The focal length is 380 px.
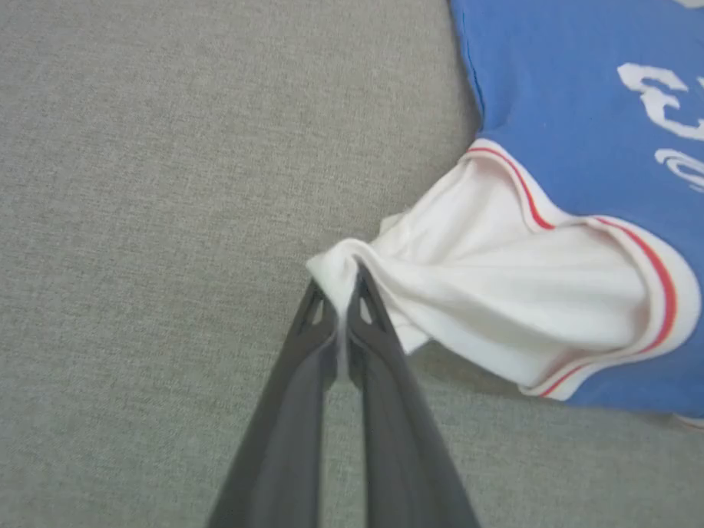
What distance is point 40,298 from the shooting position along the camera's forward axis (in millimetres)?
147

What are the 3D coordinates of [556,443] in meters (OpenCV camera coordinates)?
(0.090, 0.079, 0.170)

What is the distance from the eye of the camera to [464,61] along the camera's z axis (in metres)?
0.227

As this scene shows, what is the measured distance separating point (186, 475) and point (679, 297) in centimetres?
17.9

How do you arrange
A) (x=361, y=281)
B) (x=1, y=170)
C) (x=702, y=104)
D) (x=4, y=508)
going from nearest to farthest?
(x=361, y=281)
(x=4, y=508)
(x=1, y=170)
(x=702, y=104)

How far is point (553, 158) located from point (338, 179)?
0.113 metres

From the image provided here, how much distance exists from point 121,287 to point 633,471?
0.794 feet

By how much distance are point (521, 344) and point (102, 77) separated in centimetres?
23.5

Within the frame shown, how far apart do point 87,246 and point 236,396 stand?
0.093m

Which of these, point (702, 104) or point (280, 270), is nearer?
point (280, 270)

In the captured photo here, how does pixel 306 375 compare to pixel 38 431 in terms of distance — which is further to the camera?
pixel 38 431

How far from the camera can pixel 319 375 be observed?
7.3 centimetres

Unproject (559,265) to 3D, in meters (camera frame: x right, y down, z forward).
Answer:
(0.061, 0.000, 0.113)

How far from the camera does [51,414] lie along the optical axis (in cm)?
13.8

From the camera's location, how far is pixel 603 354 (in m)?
0.120

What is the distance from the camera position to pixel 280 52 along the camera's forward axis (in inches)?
8.27

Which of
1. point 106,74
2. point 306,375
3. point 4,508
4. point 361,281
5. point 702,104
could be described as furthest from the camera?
point 702,104

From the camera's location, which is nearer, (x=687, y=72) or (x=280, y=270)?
(x=280, y=270)

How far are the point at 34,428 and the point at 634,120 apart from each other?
1.138 ft

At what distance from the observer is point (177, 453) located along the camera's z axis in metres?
0.143

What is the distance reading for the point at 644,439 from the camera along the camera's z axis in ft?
0.582

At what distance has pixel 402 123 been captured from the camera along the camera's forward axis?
0.204 metres

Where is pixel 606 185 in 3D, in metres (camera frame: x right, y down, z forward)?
(0.131, -0.041, 0.195)
